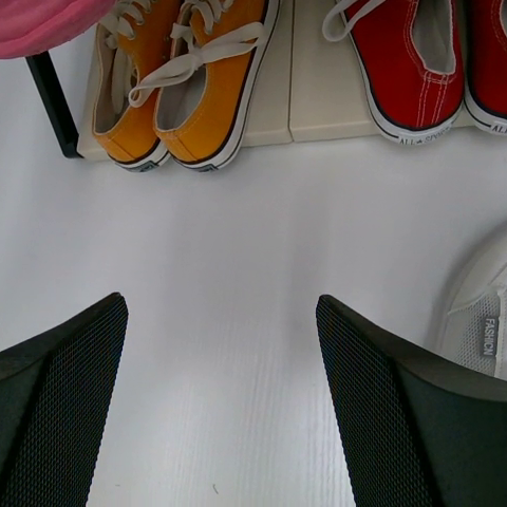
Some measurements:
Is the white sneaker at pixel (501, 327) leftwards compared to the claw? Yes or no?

no

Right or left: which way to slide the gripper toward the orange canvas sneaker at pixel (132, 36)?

left

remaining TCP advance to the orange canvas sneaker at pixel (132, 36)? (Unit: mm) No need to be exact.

290mm

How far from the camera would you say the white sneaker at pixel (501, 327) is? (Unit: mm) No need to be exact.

251mm

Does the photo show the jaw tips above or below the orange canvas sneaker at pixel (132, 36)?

below

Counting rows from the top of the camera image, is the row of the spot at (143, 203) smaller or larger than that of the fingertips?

smaller

